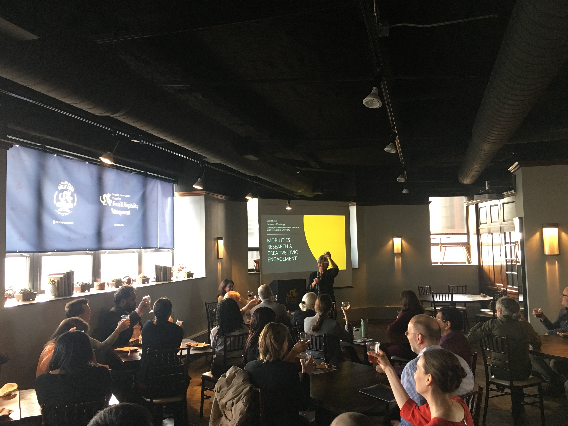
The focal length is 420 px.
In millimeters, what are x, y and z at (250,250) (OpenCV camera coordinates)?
(-847, 939, 10453)

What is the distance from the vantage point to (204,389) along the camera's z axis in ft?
15.2

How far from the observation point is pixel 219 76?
16.7ft

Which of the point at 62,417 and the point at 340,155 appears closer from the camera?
the point at 62,417

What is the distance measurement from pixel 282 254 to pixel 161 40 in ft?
22.0

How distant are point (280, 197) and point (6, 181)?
680 centimetres

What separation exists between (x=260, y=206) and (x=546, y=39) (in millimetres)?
7791

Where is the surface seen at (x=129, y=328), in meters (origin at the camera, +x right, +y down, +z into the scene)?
(-1.74, 1.31, 4.71)

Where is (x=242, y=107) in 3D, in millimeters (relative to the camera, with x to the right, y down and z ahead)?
(-637, -1599, 6385)

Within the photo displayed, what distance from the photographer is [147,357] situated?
13.1 ft

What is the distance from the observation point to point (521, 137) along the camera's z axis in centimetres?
640

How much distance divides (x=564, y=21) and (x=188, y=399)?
5.26 meters

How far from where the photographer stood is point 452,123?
299 inches

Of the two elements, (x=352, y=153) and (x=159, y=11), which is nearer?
(x=159, y=11)

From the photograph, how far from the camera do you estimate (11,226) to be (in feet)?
15.5

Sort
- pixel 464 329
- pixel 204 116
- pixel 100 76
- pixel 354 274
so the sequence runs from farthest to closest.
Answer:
pixel 354 274
pixel 464 329
pixel 204 116
pixel 100 76

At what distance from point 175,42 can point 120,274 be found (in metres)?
4.22

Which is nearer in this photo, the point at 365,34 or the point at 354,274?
the point at 365,34

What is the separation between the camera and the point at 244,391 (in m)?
2.69

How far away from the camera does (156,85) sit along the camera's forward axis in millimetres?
4051

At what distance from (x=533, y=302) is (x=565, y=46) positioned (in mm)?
5977

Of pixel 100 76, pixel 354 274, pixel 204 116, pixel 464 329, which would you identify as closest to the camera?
pixel 100 76

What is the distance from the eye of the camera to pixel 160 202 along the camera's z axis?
26.0 feet
